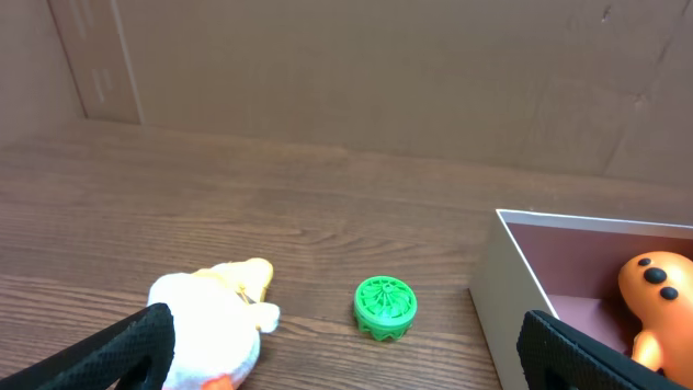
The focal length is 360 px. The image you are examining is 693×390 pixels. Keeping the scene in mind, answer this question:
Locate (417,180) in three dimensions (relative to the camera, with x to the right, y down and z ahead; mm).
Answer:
(107, -22, 538)

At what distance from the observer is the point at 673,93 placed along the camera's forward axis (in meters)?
0.526

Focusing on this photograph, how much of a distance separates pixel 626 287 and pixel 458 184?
0.268 metres

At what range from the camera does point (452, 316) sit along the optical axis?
1.035 ft

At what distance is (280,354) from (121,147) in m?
0.460

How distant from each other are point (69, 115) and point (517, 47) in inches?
29.35

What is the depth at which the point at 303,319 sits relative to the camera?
0.983ft

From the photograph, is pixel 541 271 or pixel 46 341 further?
pixel 541 271

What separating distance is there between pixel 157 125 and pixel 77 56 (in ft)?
0.520

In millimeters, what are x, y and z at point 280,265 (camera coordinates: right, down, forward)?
(-66, 71, 355)

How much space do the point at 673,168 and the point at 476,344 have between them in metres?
0.551

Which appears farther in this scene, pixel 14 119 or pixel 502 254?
pixel 14 119

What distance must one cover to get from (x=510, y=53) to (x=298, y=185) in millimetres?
365

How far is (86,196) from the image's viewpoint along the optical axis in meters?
0.432

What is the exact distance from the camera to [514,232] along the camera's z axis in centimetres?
30.9

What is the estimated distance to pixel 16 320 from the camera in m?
0.277

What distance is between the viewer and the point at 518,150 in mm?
593

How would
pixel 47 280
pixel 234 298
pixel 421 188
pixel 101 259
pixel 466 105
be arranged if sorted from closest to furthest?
pixel 234 298
pixel 47 280
pixel 101 259
pixel 421 188
pixel 466 105

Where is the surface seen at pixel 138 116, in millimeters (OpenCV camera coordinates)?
(-369, -139, 631)

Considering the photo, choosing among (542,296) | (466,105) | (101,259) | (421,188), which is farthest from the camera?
(466,105)

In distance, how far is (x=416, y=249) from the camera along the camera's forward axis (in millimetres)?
395

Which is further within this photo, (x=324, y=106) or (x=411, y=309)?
(x=324, y=106)

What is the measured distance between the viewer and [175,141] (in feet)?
1.931
